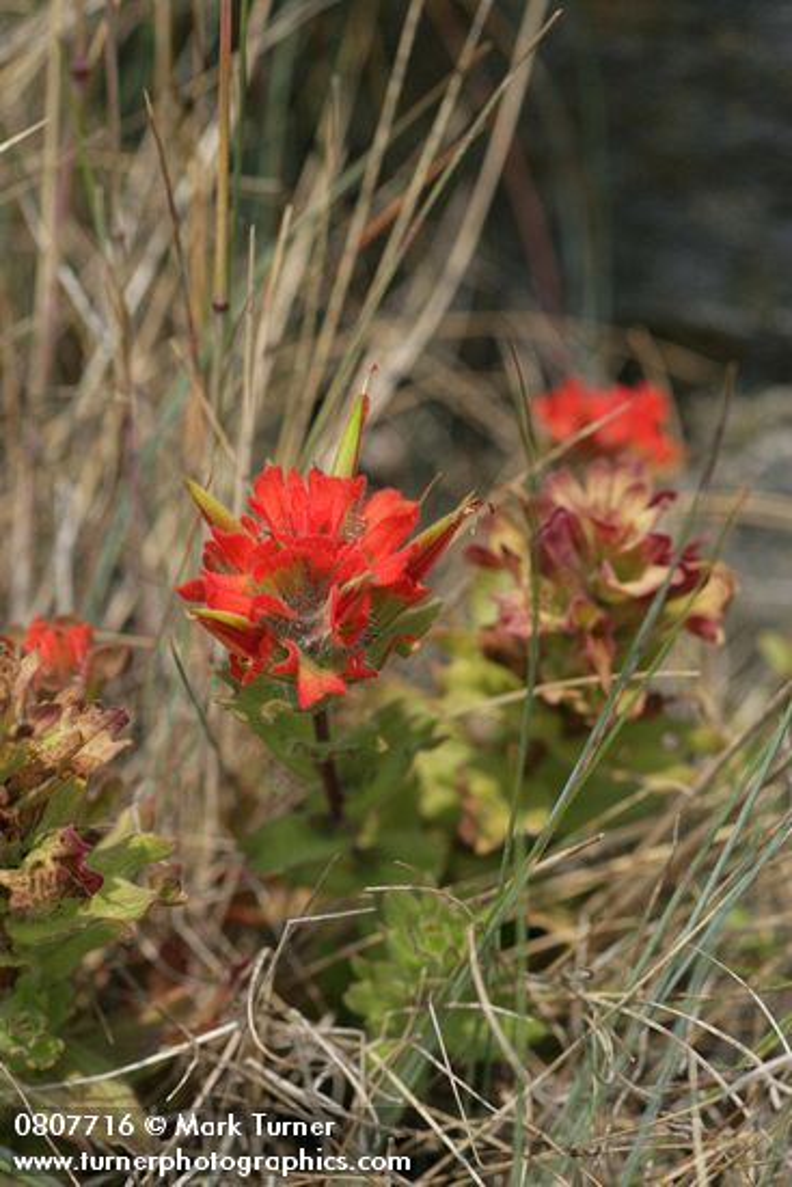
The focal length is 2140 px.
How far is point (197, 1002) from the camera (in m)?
0.401
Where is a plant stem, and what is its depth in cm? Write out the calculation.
Position in the image: (329, 767)
Edges: (320, 711), (337, 823)
Apparent span = √((337 − 320)² + (823 − 711)²) = 113 px
Physical span ≈ 2.0 cm
Depth = focal length × physical span ÷ apparent span = 2140 × 2.0 ÷ 113 = 37.9 cm
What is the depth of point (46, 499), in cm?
49.9
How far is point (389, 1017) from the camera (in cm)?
37.8
